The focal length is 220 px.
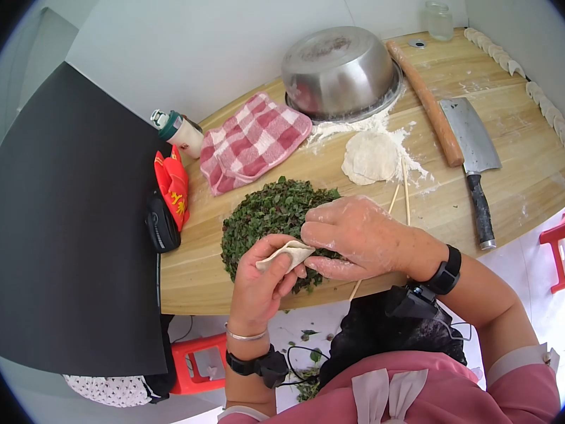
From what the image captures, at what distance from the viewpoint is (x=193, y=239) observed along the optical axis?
0.50 meters

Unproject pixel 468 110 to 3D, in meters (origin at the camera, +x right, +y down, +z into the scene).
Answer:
(0.353, -0.197, 0.266)

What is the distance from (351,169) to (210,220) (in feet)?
1.07

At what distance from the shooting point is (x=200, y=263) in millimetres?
461

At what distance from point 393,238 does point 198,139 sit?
0.55 meters

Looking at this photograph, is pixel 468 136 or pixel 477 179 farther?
pixel 468 136

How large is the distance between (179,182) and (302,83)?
1.142 ft

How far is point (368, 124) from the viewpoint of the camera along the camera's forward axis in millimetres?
366

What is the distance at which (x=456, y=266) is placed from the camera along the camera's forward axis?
0.611 feet

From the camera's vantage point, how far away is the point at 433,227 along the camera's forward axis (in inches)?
10.37

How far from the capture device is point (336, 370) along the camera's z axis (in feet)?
1.24

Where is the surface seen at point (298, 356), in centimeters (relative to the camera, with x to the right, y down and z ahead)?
(7.7, 76.9, 97.4)

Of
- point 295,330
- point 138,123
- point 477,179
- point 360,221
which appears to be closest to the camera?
point 360,221

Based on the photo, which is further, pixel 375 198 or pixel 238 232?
pixel 238 232

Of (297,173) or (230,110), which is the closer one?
(297,173)

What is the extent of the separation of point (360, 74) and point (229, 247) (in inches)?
16.72

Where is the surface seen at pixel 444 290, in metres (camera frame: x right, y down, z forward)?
(0.188, 0.092, 0.189)

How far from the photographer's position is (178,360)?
76.8 cm

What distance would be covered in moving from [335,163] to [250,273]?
0.24m

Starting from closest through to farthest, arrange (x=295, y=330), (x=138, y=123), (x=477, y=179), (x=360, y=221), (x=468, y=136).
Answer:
(x=360, y=221), (x=477, y=179), (x=468, y=136), (x=138, y=123), (x=295, y=330)

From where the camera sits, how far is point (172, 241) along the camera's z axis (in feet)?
1.64

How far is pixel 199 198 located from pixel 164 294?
0.28 metres

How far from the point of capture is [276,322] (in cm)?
108.3
